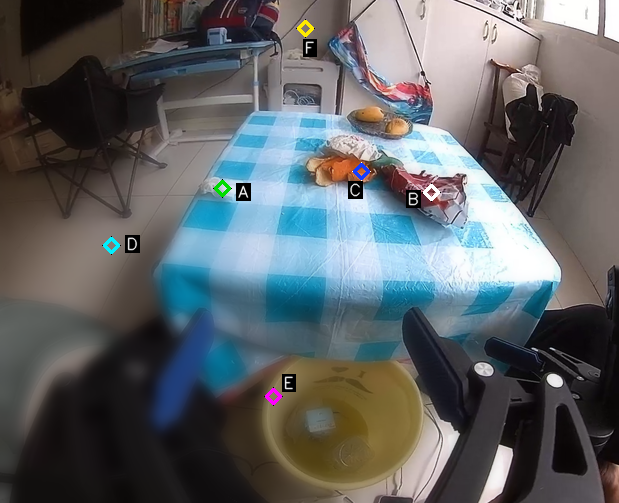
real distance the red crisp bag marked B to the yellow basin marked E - 33cm
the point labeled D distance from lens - 85cm
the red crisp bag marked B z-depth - 33cm
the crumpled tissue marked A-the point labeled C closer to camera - the crumpled tissue marked A
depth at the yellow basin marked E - 33cm
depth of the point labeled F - 117cm
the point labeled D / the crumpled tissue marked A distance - 82cm
